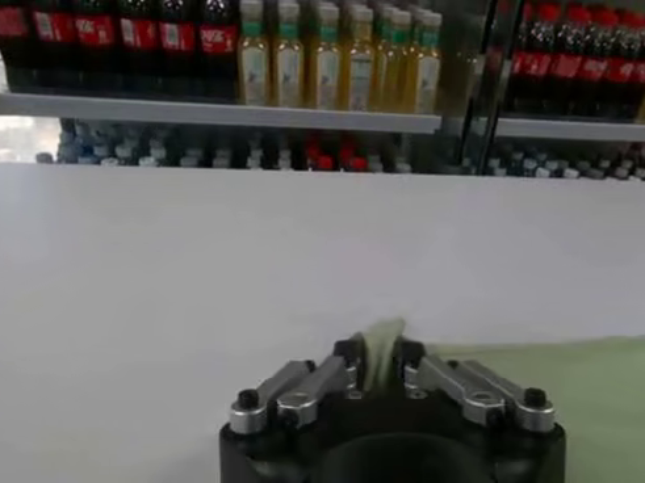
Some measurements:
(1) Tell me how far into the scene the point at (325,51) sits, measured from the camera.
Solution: 86.9 cm
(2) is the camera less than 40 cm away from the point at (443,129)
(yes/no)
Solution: no
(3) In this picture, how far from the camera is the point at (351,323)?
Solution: 25.8 cm
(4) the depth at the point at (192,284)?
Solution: 28.0 cm
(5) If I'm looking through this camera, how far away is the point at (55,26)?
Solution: 80.2 cm
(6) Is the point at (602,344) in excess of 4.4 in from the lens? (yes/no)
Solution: yes
